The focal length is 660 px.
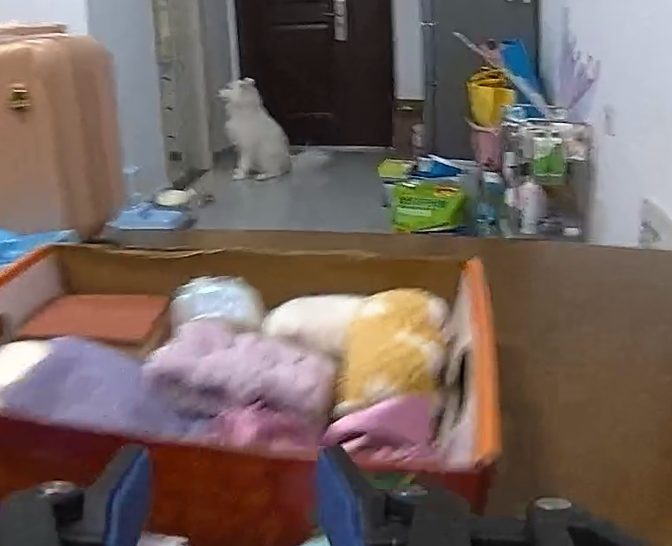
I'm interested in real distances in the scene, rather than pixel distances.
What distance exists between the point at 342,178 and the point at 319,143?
896mm

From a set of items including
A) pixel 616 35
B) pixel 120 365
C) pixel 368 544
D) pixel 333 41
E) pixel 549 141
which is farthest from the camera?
pixel 333 41

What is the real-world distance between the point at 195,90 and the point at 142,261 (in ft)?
12.025

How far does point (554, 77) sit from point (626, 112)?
96.4 centimetres

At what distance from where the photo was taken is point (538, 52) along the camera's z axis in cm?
279.6

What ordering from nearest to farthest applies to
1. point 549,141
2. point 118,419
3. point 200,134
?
point 118,419 < point 549,141 < point 200,134

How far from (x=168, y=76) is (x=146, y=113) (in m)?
0.478

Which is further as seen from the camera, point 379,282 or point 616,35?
point 616,35

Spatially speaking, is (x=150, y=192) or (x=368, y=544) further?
(x=150, y=192)

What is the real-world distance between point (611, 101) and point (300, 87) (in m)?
3.201

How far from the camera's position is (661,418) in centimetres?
37.7

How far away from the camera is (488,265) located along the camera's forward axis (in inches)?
24.37

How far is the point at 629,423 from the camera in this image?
374 millimetres

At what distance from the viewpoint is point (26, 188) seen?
1.934 feet

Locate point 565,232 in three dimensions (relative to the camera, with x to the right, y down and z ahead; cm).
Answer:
(75.7, -13.7, 207.4)

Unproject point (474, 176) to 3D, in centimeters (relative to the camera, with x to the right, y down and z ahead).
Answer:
(59.8, -41.3, 277.3)

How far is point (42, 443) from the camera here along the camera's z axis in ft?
0.864

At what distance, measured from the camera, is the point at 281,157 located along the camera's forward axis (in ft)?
12.862

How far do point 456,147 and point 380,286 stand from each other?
2.754 metres

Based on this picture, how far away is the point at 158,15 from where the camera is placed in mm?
3400

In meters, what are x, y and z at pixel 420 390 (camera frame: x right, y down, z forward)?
(0.046, 0.062, 0.346)

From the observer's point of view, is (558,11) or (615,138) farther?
(558,11)

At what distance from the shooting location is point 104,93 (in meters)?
0.650
